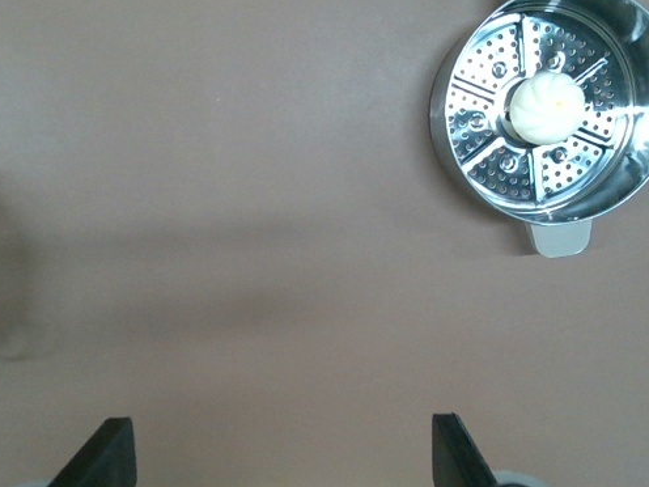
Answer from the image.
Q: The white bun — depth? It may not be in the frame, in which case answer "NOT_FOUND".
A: Around 53.9 centimetres.
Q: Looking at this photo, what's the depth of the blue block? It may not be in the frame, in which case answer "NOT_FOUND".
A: NOT_FOUND
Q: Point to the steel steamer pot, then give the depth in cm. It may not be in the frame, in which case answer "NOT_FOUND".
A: (648, 55), 52.9 centimetres
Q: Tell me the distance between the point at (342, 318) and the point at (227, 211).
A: Approximately 19.4 centimetres.
